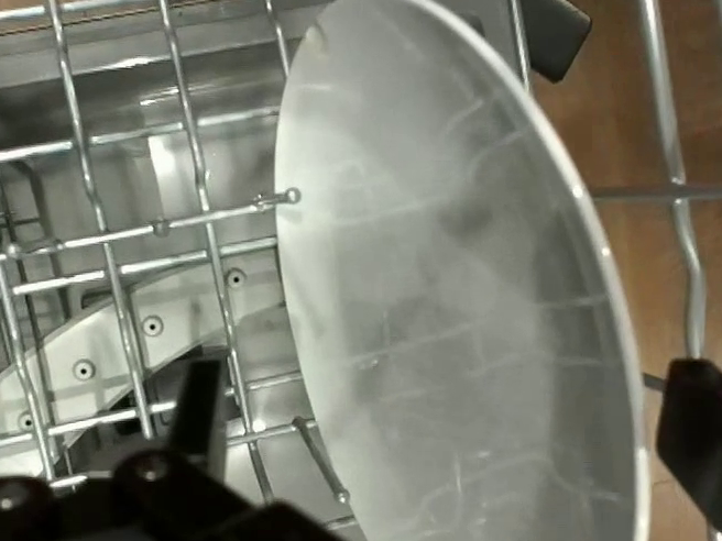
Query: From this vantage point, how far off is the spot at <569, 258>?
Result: 0.164 m.
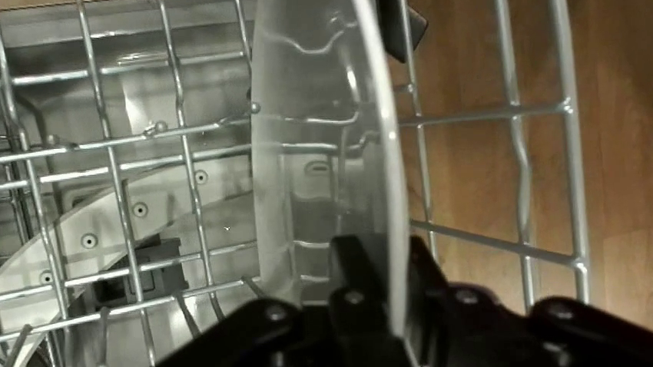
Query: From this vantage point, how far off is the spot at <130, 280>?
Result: 0.315 m.
